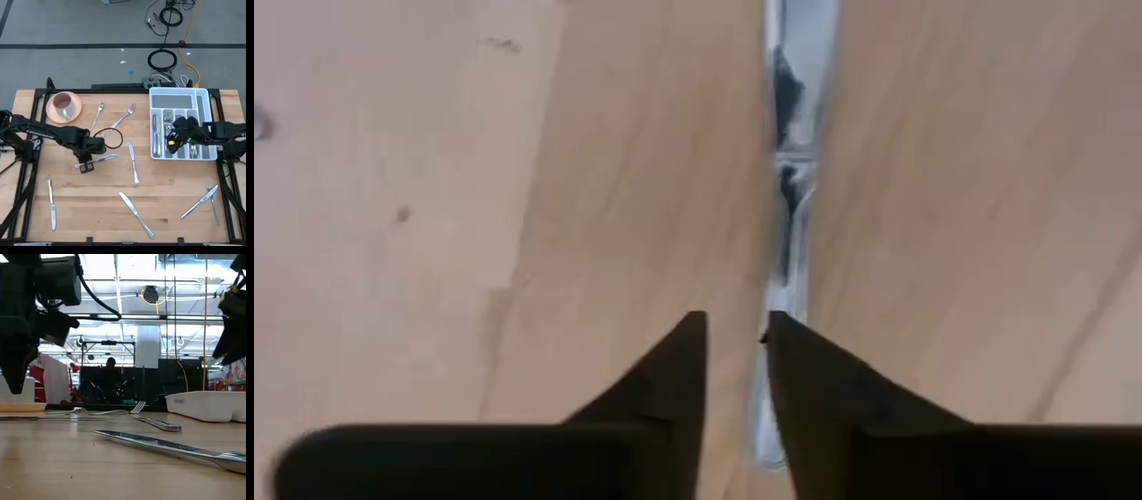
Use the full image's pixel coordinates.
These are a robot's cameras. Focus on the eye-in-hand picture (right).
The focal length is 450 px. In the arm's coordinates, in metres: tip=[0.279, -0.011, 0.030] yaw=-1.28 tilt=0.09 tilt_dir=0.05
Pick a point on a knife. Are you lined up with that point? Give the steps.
Knife: at (788, 183)
Where the gripper would land: (730, 283)
Error right in the picture ≈ 0.017 m
Error up in the picture ≈ 0.032 m
Picture right, in the arm's axes = (cos(yaw), sin(yaw)) = (cos(-1.28), sin(-1.28)) = (0.287, -0.958)
Picture up, in the arm's axes = (-sin(yaw), cos(yaw)) = (0.958, 0.287)
Move = error right × picture right + error up × picture up = 0.017 × (0.287, -0.958) + 0.032 × (0.958, 0.287) = (0.036, -0.007) m
Target = tip + move = (0.279, -0.011) + (0.036, -0.007) = (0.315, -0.018) m
Length of the move = √(0.036² + (-0.007)²) = 0.037 m
Lined up (within 0.02 m)? 0.037 ≥ 0.02, so no
